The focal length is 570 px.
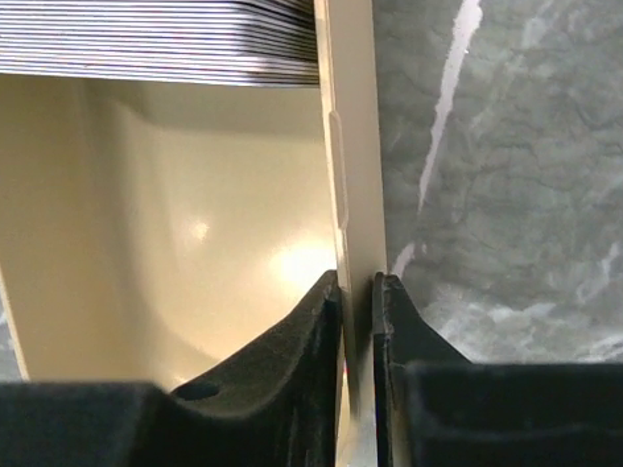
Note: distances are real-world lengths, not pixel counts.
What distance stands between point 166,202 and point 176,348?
52mm

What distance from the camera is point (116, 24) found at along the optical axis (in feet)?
0.378

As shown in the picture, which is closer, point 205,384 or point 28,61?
point 205,384

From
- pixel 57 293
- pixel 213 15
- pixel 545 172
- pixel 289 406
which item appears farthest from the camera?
pixel 57 293

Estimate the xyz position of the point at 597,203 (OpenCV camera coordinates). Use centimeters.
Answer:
(7.5, -0.8, 14.1)

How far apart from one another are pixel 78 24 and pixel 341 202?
0.063m

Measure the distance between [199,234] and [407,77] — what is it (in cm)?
7.8

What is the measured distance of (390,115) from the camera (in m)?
0.156

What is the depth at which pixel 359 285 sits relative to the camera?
0.430 ft

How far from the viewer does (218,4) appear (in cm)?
10.7

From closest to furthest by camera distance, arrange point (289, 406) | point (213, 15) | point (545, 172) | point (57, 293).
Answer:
point (289, 406) < point (213, 15) < point (545, 172) < point (57, 293)

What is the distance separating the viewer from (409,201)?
162 millimetres

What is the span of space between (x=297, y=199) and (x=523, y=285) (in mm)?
68

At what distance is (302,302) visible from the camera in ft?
0.396

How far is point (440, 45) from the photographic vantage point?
0.475 ft

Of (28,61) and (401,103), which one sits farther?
(401,103)

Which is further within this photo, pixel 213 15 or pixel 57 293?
pixel 57 293

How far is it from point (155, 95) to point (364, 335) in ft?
0.301

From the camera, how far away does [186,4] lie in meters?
0.109

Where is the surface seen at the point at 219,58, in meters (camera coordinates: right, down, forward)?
(-0.017, -0.033, 0.110)

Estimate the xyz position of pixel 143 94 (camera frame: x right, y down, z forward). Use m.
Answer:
(-0.048, -0.040, 0.170)

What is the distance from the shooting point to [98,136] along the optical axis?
0.180 meters

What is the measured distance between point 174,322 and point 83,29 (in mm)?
104
